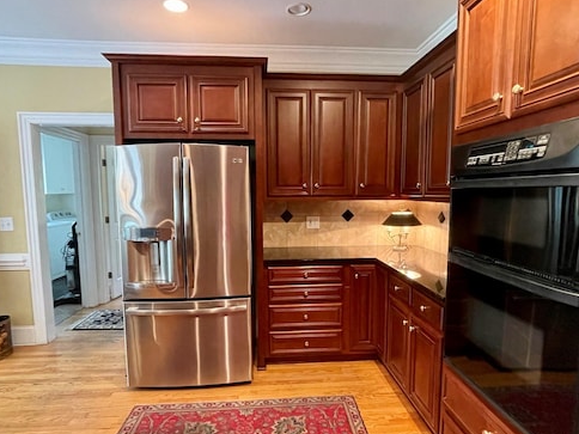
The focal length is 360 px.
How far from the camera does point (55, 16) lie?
265 cm

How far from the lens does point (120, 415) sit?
7.85 feet

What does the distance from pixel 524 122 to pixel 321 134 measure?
190cm

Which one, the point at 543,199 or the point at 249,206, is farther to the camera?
the point at 249,206

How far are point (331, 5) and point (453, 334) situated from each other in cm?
222

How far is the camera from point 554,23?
110cm

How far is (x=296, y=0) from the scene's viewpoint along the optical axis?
7.89 ft

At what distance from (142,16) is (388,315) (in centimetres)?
291

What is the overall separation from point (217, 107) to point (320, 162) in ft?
3.13

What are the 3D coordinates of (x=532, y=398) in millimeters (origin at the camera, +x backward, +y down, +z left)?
(-1204, 624, -836)

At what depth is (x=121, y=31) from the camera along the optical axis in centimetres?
291

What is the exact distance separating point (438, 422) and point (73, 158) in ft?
15.0

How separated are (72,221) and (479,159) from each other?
6.18 metres

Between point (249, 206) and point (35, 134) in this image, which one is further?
point (35, 134)

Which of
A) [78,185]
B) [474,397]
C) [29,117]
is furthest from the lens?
[78,185]

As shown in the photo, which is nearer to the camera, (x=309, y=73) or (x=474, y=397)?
(x=474, y=397)

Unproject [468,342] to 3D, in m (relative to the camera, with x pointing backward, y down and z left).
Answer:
(-1.60, 0.57, -0.81)

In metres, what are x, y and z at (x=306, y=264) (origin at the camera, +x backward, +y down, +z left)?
(-2.91, 0.40, -0.15)

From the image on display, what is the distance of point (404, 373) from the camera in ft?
7.91

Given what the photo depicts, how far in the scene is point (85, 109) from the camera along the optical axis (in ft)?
10.7

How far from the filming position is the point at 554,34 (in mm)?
1106

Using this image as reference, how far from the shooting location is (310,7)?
2504mm

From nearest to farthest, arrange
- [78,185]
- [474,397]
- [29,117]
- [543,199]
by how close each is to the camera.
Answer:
1. [543,199]
2. [474,397]
3. [29,117]
4. [78,185]
